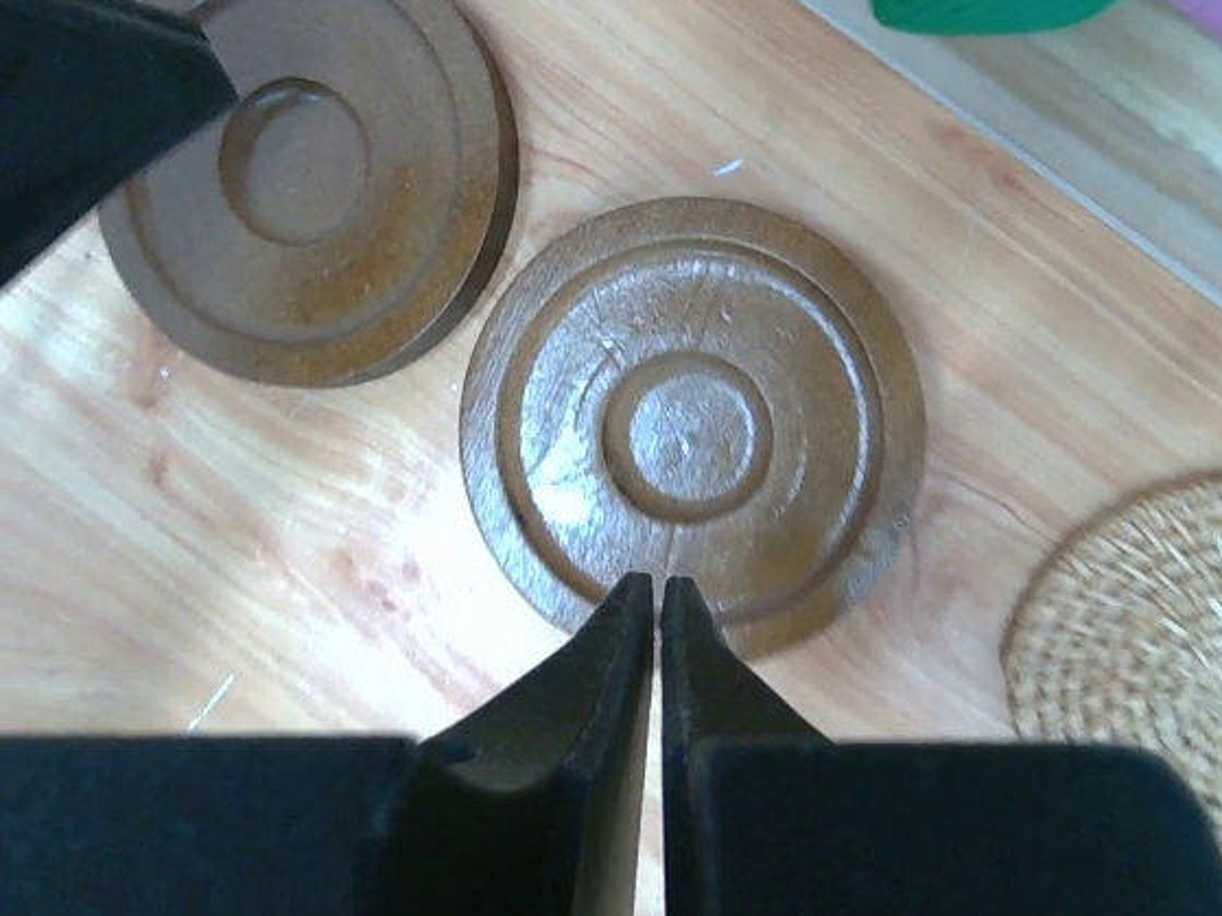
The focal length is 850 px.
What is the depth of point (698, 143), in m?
0.20
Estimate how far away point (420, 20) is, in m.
0.20
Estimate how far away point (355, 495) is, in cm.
22.2
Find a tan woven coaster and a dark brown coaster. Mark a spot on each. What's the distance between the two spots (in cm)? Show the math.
Tan woven coaster: pixel (1212, 628), depth ≈ 18.9 cm
Dark brown coaster: pixel (691, 403), depth ≈ 19.9 cm
Offset across the image ≈ 12.7 cm
Depth offset = 19.9 − 18.9 = 1.0 cm
Distance = √(offset across the image² + depth offset²) = √(12.7² + 1.0²) = 12.7 cm
